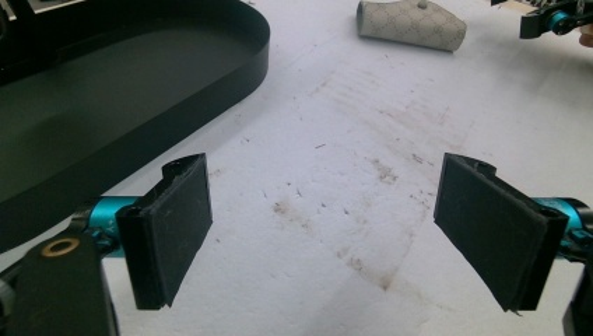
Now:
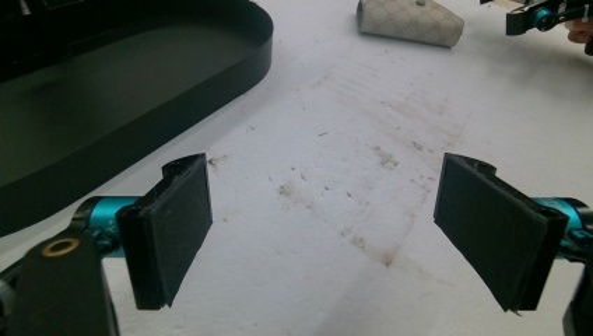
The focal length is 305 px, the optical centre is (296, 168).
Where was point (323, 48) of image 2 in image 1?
[322, 52]
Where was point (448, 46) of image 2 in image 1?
[450, 51]
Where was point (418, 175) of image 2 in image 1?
[418, 190]
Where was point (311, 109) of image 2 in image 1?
[308, 119]
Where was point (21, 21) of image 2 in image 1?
[8, 26]
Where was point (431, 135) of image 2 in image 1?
[432, 146]
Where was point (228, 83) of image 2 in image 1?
[222, 92]
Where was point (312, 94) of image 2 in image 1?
[310, 102]
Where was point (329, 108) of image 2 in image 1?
[327, 118]
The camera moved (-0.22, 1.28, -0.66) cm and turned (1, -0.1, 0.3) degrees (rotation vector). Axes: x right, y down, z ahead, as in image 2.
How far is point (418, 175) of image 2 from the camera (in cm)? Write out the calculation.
Match in image 1: (418, 190)
Lens distortion: small
With the camera's turn undone = (418, 190) rotated by (-1, 0.1, -0.3) degrees = (419, 195)
Parallax in y = 195 - 175 = 20 px
Pixels from centre = 195 - 168 = 27 px
Depth = (focal length × move down - pixels from centre × move ahead) / parallax = (305 × 1.28 - 27 × (-0.66)) / 20 = (390.4 - (-17.82)) / 20 = 408.22 / 20 = 20.4 cm
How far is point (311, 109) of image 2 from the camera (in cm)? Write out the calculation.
Match in image 1: (308, 119)
Lens distortion: small
With the camera's turn undone = (308, 119) rotated by (-1, 0.1, -0.3) degrees = (308, 124)
Parallax in y = 124 - 109 = 15 px
Pixels from centre = 124 - 168 = -44 px
Depth = (focal length × move down - pixels from centre × move ahead) / parallax = (305 × 1.28 - (-44) × (-0.66)) / 15 = (390.4 - 29.04) / 15 = 361.36 / 15 = 24.1 cm
